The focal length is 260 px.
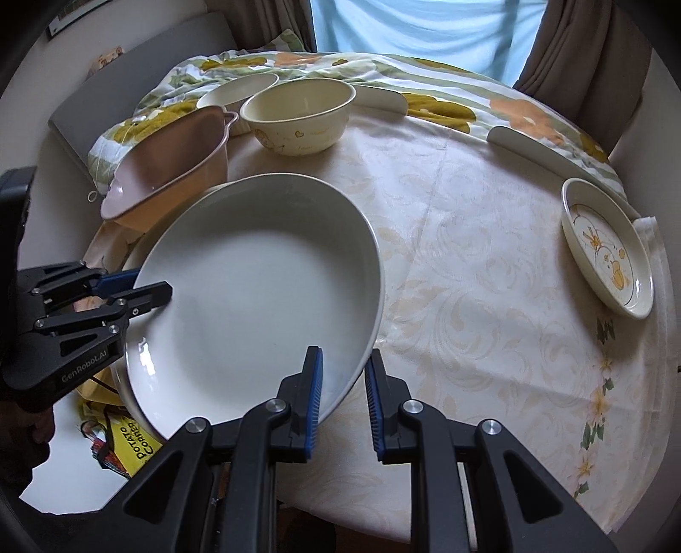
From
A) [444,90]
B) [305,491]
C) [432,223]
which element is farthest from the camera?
[444,90]

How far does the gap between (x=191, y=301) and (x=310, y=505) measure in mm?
161

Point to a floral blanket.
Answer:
[425, 72]

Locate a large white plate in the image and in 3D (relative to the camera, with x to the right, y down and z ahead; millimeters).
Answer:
(255, 276), at (-56, -9, 165)

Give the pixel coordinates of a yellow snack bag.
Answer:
(136, 442)

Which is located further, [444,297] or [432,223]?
[432,223]

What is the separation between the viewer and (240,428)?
0.07 metres

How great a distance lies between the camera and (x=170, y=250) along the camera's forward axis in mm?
166

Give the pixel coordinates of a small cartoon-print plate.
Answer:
(604,246)

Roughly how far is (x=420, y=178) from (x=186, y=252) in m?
0.21

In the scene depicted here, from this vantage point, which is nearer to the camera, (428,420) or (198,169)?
(428,420)

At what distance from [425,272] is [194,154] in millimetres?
309

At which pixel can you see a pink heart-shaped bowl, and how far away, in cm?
(170, 170), 25.8 cm

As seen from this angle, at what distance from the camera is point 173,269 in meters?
0.17

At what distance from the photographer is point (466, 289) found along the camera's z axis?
176 mm

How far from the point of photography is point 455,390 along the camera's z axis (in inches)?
5.82

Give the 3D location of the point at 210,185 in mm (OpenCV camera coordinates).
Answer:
(-115, -92, 196)

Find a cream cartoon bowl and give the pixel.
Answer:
[298, 115]

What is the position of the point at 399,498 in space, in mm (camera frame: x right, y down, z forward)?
(37, 130, 121)

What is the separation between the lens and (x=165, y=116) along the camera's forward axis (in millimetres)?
552

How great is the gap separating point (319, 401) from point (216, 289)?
11.6 centimetres

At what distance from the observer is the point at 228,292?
0.17m

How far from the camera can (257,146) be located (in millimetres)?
261
